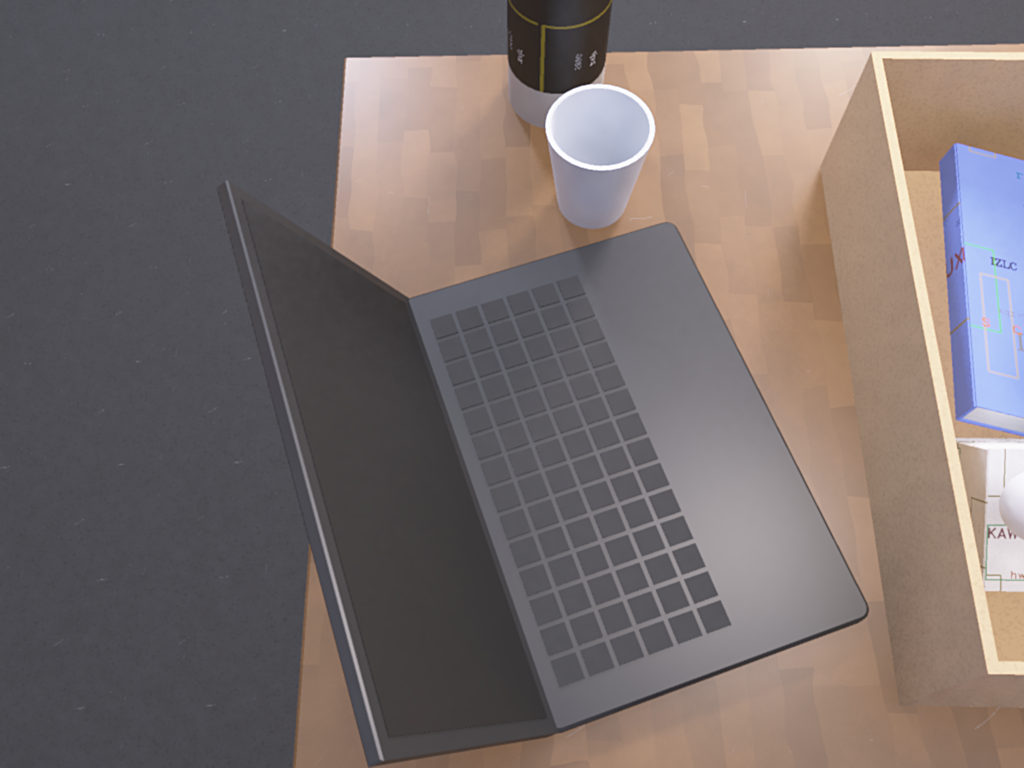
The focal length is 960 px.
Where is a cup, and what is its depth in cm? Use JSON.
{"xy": [597, 140], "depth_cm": 71.0}
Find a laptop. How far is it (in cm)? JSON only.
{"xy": [531, 485], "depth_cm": 61.9}
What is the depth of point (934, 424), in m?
0.528
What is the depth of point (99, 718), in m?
1.196
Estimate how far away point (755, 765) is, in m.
0.558
